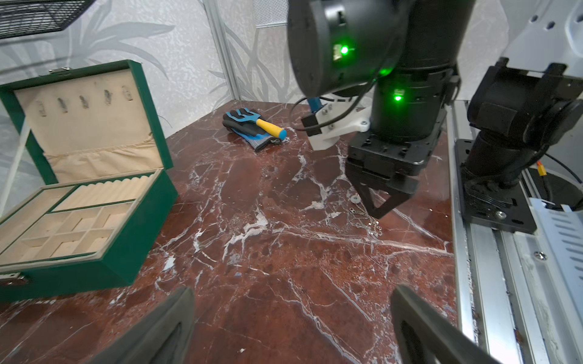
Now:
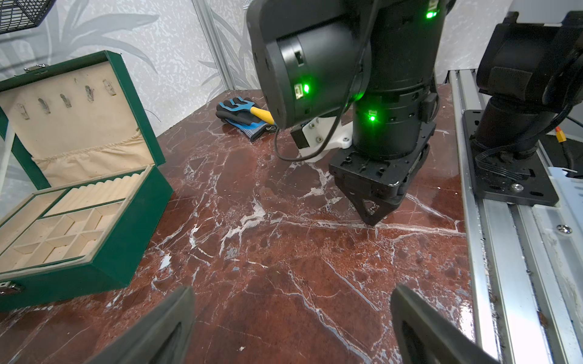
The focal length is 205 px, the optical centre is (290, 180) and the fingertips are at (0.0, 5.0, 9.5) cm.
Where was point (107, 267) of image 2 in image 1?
[115, 265]
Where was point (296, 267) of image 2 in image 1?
[295, 276]
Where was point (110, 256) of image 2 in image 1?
[118, 254]
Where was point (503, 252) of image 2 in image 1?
[486, 273]
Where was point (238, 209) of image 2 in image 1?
[241, 217]
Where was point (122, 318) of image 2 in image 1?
[125, 315]
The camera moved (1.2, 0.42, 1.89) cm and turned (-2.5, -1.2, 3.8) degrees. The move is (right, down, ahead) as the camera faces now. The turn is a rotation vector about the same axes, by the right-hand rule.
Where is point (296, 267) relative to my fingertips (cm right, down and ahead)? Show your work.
Same point in image 1: (295, 276)
Lens distortion: small
Corrected for the turn = (295, 276) rotated by (2.5, 1.2, -3.8) degrees = (305, 265)
Shift in x = 305 - 296 = 9 px, too small to triangulate
Estimated depth ≈ 23.6 cm
Right of the camera ≈ 0.7 cm
Down from the camera ≈ 9.4 cm
From the fingertips = (right, down, depth) - fingertips = (0.7, 9.4, 23.6) - (0.0, 5.0, 9.5) = (0.7, 4.4, 14.1) cm
Between the fingers? no
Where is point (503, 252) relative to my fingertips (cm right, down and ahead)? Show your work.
Same point in image 1: (486, 273)
Lens distortion: small
Corrected for the turn = (486, 273) rotated by (2.5, 1.2, -3.8) degrees = (496, 251)
Shift in x = 496 - 503 = -7 px, too small to triangulate
Estimated depth ≈ 20.5 cm
Right of the camera ≈ 21.4 cm
Down from the camera ≈ 6.7 cm
From the fingertips = (right, down, depth) - fingertips = (21.4, 6.7, 20.5) - (0.0, 5.0, 9.5) = (21.4, 1.7, 11.0) cm
Between the fingers? no
